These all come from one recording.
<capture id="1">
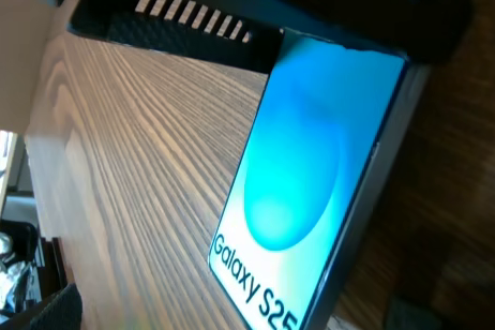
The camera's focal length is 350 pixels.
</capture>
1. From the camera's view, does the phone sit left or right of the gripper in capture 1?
Right.
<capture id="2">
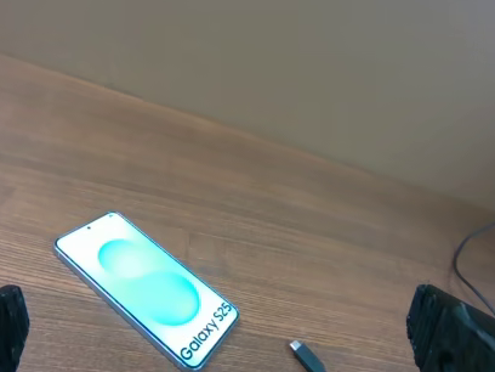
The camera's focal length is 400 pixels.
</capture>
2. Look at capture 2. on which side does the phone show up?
Left.
